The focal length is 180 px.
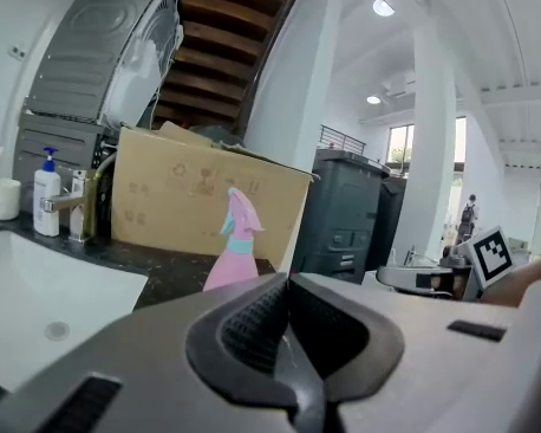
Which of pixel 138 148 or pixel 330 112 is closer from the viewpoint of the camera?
pixel 138 148

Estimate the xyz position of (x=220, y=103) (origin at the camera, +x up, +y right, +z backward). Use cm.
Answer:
(136.1, -64.8, -189.0)

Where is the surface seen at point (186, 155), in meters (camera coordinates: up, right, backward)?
(0.135, -0.198, -0.378)

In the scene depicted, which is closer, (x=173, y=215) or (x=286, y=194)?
(x=173, y=215)

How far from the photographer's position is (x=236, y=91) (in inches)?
67.46

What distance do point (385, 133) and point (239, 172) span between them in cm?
537.4

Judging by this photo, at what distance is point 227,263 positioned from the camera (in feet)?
0.692

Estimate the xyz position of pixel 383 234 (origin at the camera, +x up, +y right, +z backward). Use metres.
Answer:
(-0.166, 0.874, -1.239)

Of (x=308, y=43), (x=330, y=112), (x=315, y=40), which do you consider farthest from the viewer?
(x=330, y=112)

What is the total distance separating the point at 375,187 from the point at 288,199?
0.821 metres

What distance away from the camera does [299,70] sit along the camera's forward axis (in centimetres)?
77.3

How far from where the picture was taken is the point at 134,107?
2.046 ft

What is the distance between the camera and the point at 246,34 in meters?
1.150

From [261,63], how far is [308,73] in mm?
1147

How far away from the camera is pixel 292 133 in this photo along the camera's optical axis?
748 millimetres

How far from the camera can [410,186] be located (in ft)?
3.130

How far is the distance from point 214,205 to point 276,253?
0.797ft

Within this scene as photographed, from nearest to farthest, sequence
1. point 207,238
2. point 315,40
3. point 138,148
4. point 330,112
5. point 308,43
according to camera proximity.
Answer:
point 138,148
point 207,238
point 315,40
point 308,43
point 330,112

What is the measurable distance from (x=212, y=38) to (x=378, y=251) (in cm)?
234.6

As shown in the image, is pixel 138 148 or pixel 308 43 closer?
pixel 138 148

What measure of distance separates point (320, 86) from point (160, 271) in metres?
0.887

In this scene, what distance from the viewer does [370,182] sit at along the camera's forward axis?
0.986m

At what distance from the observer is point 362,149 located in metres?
4.200
